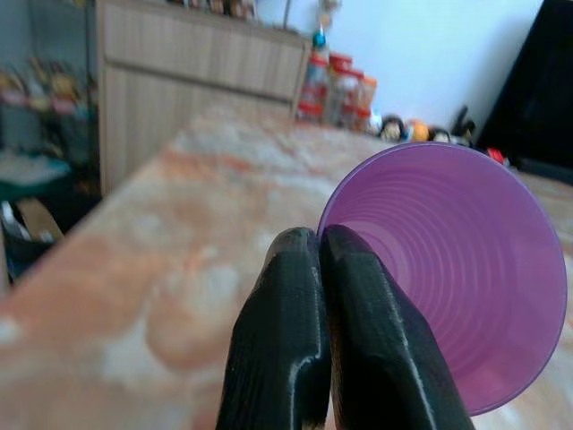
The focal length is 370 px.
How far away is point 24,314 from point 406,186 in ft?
0.675

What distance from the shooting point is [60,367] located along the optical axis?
0.568 ft

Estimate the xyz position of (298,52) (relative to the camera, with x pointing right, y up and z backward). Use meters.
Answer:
(0.028, 0.443, -0.979)

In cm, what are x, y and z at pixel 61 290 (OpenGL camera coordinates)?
(-13.5, -4.5, -21.6)

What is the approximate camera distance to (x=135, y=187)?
1.159 feet

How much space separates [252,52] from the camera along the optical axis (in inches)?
38.34

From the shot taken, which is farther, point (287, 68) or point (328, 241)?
point (287, 68)

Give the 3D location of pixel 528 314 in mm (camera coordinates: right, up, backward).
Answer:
(72, -30, -108)

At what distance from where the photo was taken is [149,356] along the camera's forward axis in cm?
19.0

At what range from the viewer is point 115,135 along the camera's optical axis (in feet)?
3.545

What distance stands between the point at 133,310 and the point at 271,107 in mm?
911

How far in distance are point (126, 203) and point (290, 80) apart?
797 mm

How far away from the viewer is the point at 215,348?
0.205m

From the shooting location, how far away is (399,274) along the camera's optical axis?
15.6cm

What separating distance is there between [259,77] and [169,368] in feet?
3.087

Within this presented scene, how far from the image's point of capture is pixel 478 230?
0.418 feet

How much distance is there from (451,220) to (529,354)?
0.164 feet

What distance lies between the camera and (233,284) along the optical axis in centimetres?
25.8

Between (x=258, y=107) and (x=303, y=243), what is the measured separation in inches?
40.21

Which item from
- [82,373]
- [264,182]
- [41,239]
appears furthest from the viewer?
[41,239]

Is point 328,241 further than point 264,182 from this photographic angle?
No

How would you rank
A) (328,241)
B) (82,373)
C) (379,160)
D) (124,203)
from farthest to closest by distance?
(124,203), (82,373), (379,160), (328,241)

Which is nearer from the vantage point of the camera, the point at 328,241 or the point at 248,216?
the point at 328,241
